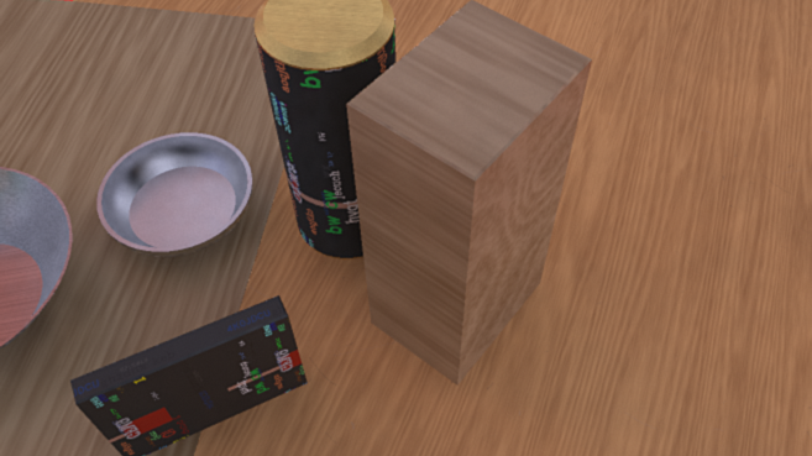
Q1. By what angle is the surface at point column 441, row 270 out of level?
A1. ~90 deg.

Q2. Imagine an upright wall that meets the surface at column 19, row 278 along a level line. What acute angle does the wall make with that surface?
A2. ~90 deg.

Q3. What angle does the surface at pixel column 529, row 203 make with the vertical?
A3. ~0 deg.

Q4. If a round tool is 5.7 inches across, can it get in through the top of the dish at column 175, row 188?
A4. No.

